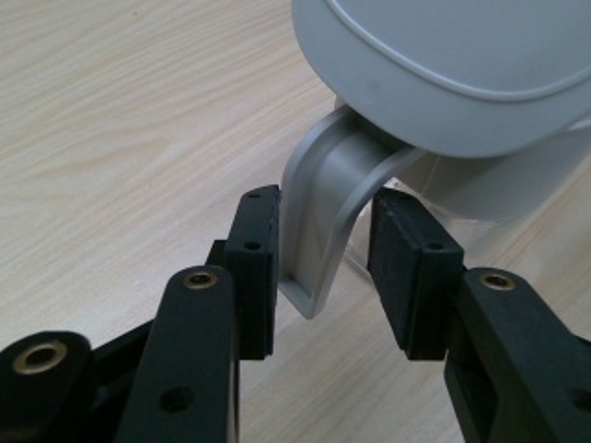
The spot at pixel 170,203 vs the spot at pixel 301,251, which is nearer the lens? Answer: The spot at pixel 301,251
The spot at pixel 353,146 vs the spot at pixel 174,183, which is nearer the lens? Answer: The spot at pixel 353,146
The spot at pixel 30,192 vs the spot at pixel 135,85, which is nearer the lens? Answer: The spot at pixel 30,192
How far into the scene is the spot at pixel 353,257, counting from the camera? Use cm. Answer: 18.1 cm
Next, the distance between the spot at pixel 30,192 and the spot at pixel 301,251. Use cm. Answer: 15.3 cm
